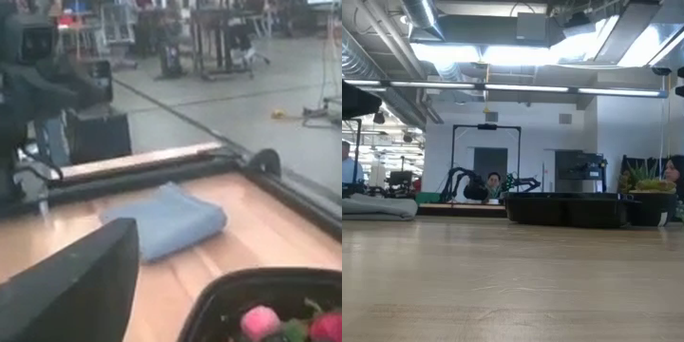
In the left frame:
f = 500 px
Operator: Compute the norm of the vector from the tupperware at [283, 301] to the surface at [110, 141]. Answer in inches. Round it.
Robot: 95 in
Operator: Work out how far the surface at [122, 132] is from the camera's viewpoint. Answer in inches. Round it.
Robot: 112 in
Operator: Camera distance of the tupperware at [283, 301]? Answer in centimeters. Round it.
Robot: 43 cm
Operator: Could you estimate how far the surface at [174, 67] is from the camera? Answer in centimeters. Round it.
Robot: 520 cm
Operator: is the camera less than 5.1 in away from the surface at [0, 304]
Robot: Yes
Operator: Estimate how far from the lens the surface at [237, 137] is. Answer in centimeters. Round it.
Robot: 401 cm
